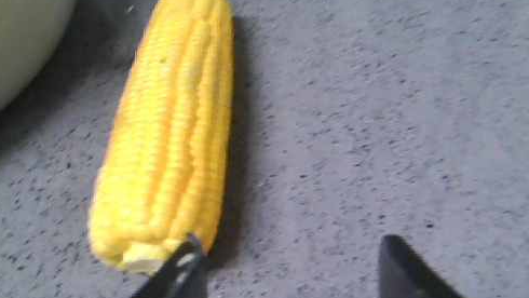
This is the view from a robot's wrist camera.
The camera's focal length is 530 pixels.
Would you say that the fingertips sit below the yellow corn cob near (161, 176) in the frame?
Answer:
yes
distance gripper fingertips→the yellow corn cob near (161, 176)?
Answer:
0.094 metres
